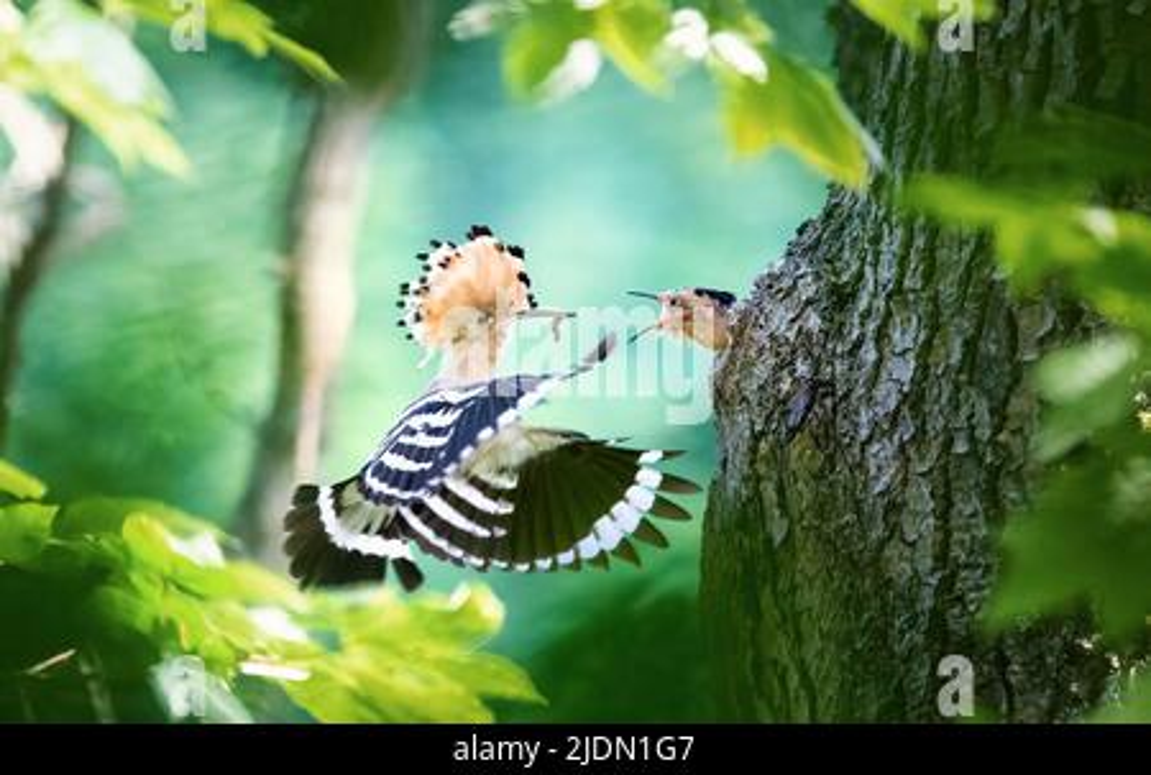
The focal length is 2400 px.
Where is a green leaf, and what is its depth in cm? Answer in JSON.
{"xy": [796, 118], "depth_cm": 92.4}
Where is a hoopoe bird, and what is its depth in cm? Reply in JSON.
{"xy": [479, 451], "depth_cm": 110.6}
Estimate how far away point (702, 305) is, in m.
1.139
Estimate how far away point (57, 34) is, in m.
0.945
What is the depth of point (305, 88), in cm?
132.1
